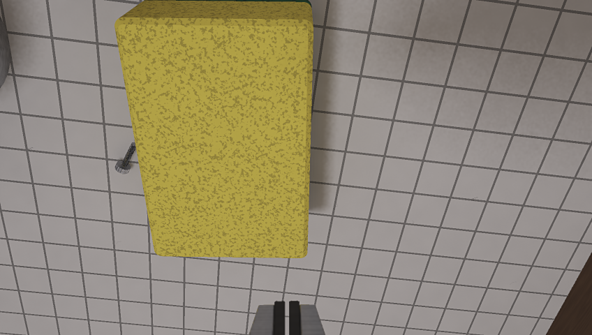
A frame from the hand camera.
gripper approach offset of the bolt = 6 in.
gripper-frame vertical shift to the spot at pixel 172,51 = Up: 1 in.
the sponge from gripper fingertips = 4 in.
